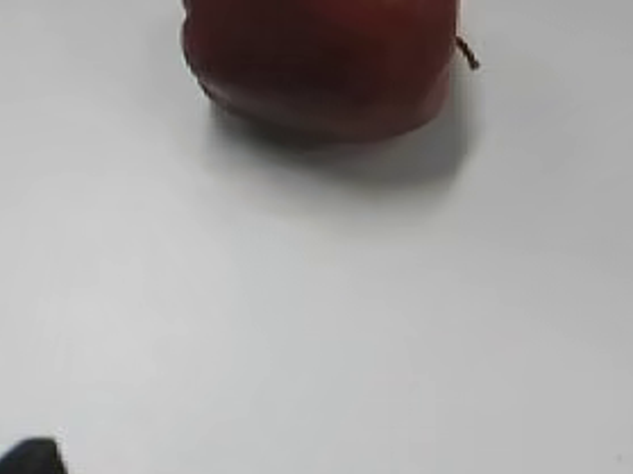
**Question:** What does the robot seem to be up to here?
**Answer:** Unclear, perhaps approaching an object to grasp

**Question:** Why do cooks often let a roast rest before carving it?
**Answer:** Resting helps the meat hold on to its juices when it is cut.

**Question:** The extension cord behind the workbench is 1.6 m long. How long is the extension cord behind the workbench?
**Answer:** 1.6 m

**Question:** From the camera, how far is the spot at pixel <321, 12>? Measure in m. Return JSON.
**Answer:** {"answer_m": 0.299}

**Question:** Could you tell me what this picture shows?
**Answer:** A rounded dark red object with a thin cord-like bit at its side sits on a plain pale surface, cut off by the top edge, with a small black shape in the bottom left corner.

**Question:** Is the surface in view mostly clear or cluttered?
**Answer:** Mostly clear

